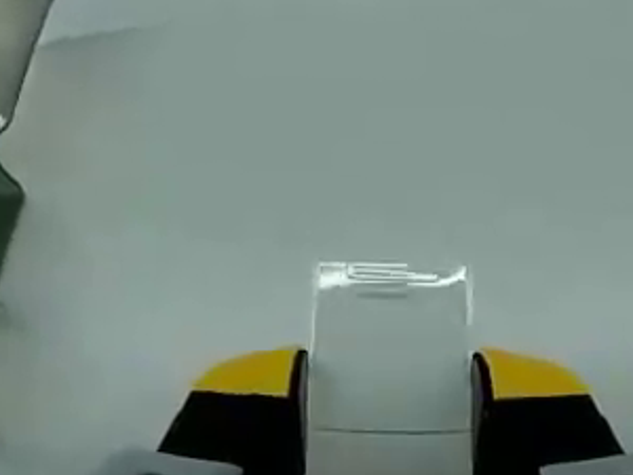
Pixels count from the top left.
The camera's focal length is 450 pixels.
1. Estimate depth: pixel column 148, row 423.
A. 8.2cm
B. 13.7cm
B
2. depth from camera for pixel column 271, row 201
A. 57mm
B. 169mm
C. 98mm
B
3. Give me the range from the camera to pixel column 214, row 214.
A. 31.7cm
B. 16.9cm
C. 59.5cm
B
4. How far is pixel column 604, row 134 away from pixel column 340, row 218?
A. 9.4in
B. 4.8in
B
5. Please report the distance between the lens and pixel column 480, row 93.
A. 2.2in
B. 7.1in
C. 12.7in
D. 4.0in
B
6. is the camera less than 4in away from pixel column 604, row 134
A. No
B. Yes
A
